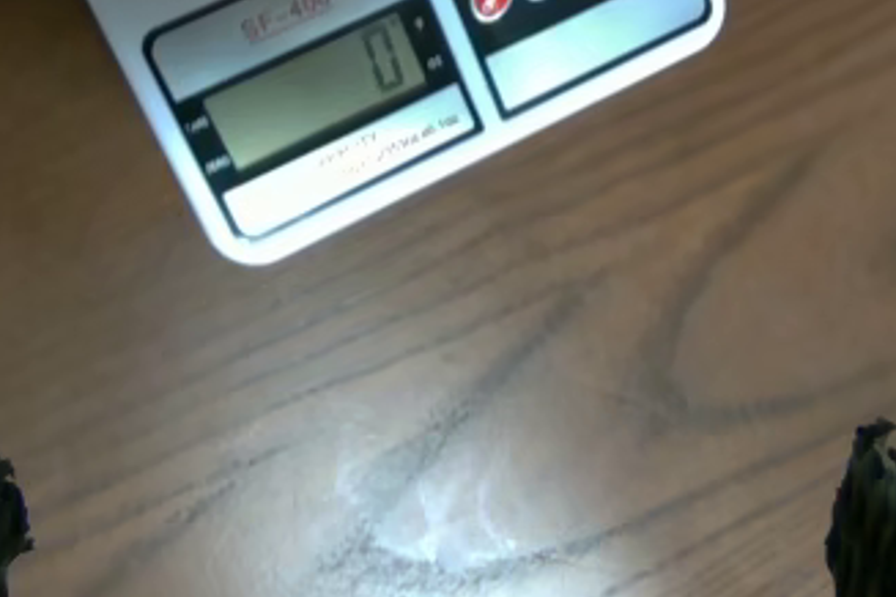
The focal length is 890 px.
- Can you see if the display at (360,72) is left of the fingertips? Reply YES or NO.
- YES
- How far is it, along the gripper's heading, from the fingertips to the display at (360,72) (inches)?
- 5.4 inches
